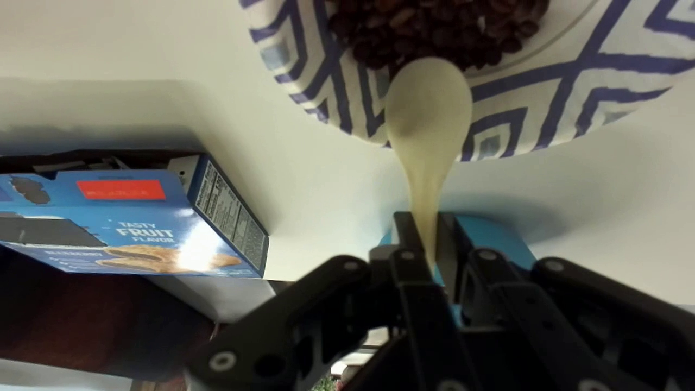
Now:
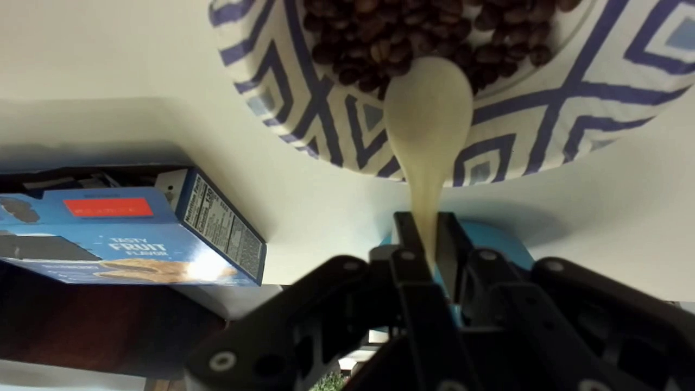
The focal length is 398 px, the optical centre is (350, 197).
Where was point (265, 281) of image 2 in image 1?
[266, 275]
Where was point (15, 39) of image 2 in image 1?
[42, 17]
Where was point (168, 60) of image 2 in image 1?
[191, 42]
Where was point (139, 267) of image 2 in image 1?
[143, 255]
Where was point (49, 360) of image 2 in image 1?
[34, 358]
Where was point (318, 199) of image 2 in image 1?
[325, 190]
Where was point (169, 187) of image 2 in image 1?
[181, 172]
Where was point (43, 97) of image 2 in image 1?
[62, 77]
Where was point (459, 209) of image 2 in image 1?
[461, 204]
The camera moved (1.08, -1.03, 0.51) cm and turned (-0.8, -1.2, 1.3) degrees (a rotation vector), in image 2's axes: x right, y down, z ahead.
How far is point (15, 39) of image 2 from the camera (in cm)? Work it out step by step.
Match in image 1: (42, 17)
Lens distortion: small
With the camera's turn undone = (42, 17) rotated by (0.8, 1.2, -1.3) degrees = (49, 20)
Disparity in x = 49 − 15 = 34 px
Pixels from centre = 49 − 350 = -301 px
Depth = (focal length × move right − pixels from centre × move ahead) ÷ disparity = (398 × 1.08 − (-301) × 0.51) ÷ 34 = (429.84 − (-153.51)) ÷ 34 = 583.35 ÷ 34 = 17.2 cm
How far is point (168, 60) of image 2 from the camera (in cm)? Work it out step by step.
Match in image 1: (191, 42)
Lens distortion: small
With the camera's turn undone = (191, 42) rotated by (0.8, 1.2, -1.3) degrees = (196, 40)
Disparity in x = 196 − 168 = 28 px
Pixels from centre = 196 − 350 = -154 px
Depth = (focal length × move right − pixels from centre × move ahead) ÷ disparity = (398 × 1.08 − (-154) × 0.51) ÷ 28 = (429.84 − (-78.54)) ÷ 28 = 508.38 ÷ 28 = 18.2 cm
